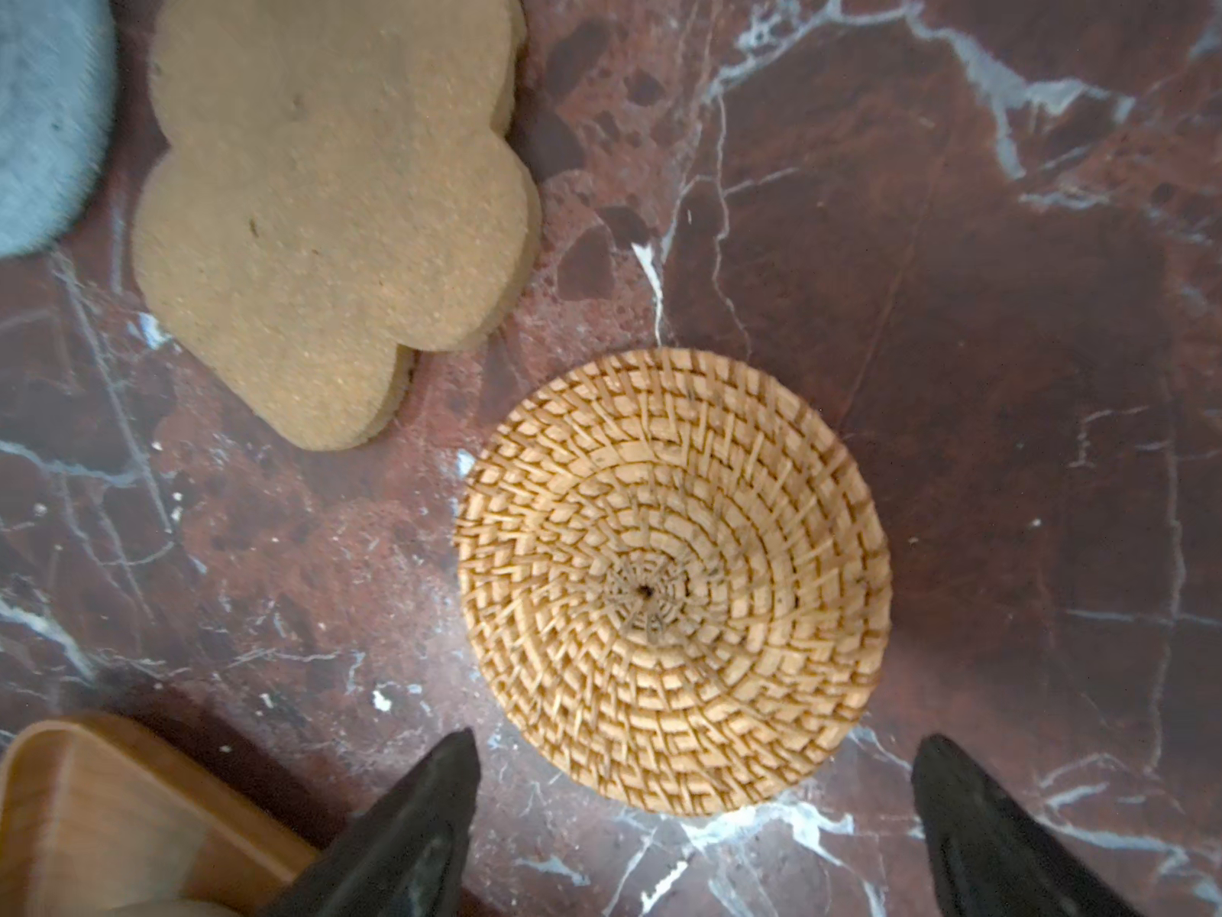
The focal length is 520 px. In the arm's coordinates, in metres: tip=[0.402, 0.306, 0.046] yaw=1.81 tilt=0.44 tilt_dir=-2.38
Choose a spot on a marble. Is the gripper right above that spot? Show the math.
Marble: at (1066, 237)
Spot straight below the gripper: (709, 679)
Offset right in the picture ≈ 0.072 m
Offset up in the picture ≈ 0.091 m
Picture right, in the arm's axes = (cos(yaw), sin(yaw)) = (cos(1.81), sin(1.81)) = (-0.237, 0.972)
Picture up, in the arm's axes = (-sin(yaw), cos(yaw)) = (-0.972, -0.237)
Move = offset right * picture right + offset up * picture up = 0.072 * (-0.237, 0.972) + 0.091 * (-0.972, -0.237) = (-0.106, 0.048) m
Goal = tip + move = (0.402, 0.306) + (-0.106, 0.048) = (0.296, 0.354) m
Distance to move = sqrt((-0.106)^2 + 0.048^2) = 0.116 m
Lined up (within 0.02 m)? 0.116 >= 0.02, so no
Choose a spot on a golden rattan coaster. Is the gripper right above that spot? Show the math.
Golden rattan coaster: at (674, 568)
Spot straight below the gripper: (709, 679)
Offset right in the picture ≈ -0.009 m
Offset up in the picture ≈ 0.024 m
Picture right, in the arm's axes = (cos(yaw), sin(yaw)) = (cos(1.81), sin(1.81)) = (-0.237, 0.972)
Picture up, in the arm's axes = (-sin(yaw), cos(yaw)) = (-0.972, -0.237)
Move = offset right * picture right + offset up * picture up = -0.009 * (-0.237, 0.972) + 0.024 * (-0.972, -0.237) = (-0.021, -0.014) m
Goal = tip + move = (0.402, 0.306) + (-0.021, -0.014) = (0.381, 0.292) m
Distance to move = sqrt((-0.021)^2 + (-0.014)^2) = 0.025 m
Lined up (within 0.02 m)? 0.025 >= 0.02, so no
